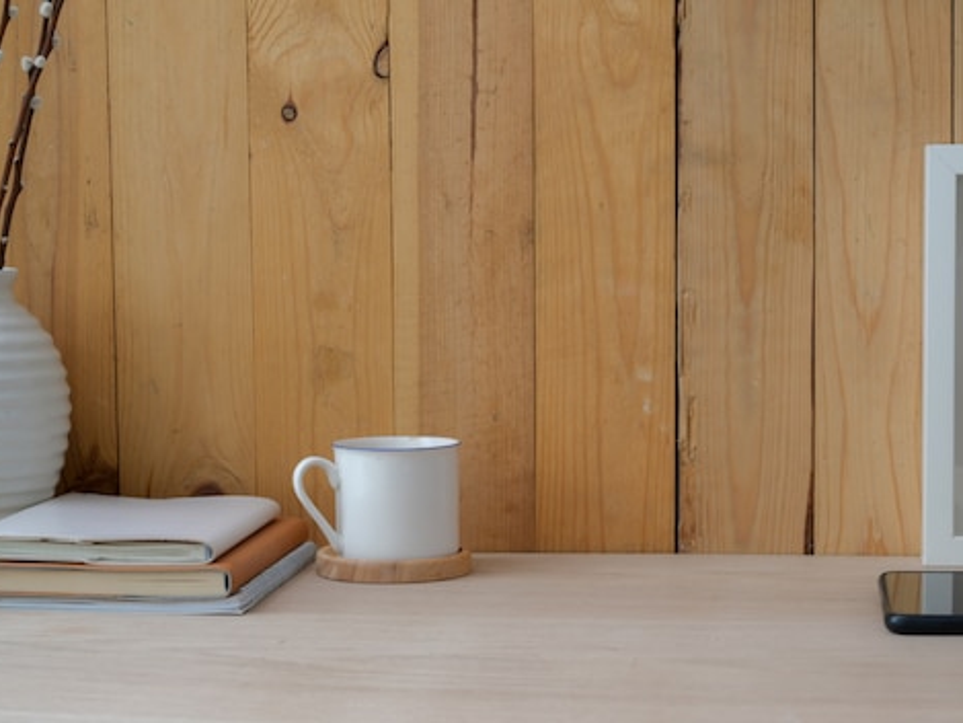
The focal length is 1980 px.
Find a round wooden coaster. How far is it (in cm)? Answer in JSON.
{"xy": [393, 567], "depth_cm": 128.4}
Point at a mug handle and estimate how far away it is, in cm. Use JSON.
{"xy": [309, 500], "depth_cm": 131.4}
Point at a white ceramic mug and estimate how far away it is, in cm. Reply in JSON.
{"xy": [389, 498], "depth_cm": 128.9}
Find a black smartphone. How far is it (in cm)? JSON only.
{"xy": [949, 602], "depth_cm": 119.2}
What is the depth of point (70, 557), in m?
1.226
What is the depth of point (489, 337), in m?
1.383
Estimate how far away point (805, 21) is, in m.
1.357
